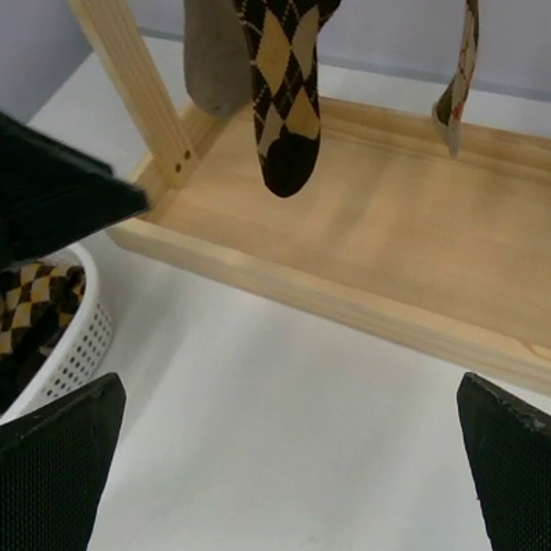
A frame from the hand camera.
<question>If the gripper were moved 28 in forward, would its fingertips stop short of the brown argyle sock at (282, 7)?
A. No B. Yes</question>
<answer>A</answer>
<question>Is the brown argyle sock at (282, 7) aligned with the gripper to within 0.28 in, going by the line the gripper points along?
A. No B. Yes</question>
<answer>A</answer>
